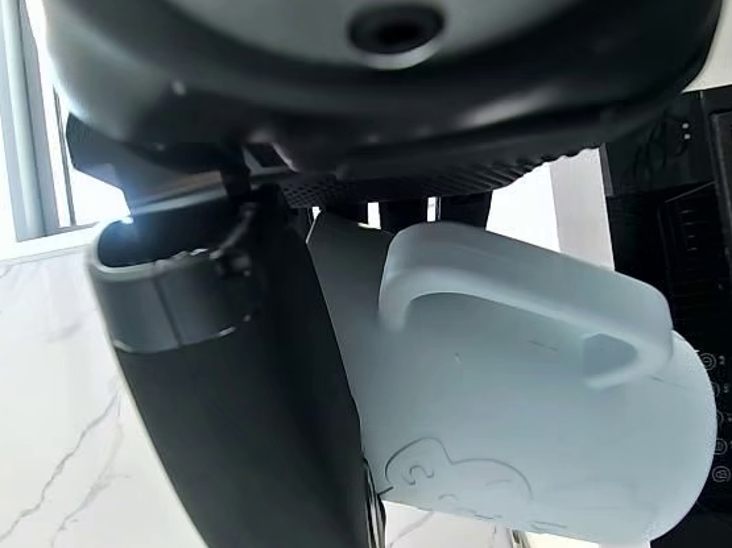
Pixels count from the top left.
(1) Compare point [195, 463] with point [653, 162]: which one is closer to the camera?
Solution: point [195, 463]
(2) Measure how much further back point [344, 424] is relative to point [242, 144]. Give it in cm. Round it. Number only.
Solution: 2
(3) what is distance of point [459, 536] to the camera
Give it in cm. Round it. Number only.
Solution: 86
